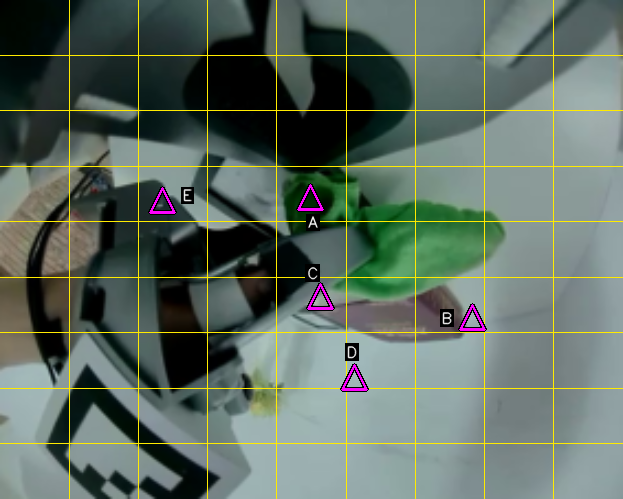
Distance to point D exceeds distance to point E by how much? Point D is more remote from the camera than point E by 32.4 cm.
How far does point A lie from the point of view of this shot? The camera sees point A at a depth of 13.3 cm.
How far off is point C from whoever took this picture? The distance from the camera to point C is 27.6 cm.
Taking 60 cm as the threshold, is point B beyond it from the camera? no
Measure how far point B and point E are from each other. A straight line from point B to point E would be 46.7 cm long.
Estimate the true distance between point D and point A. Taking depth into account, point D and point A are 47.8 cm apart.
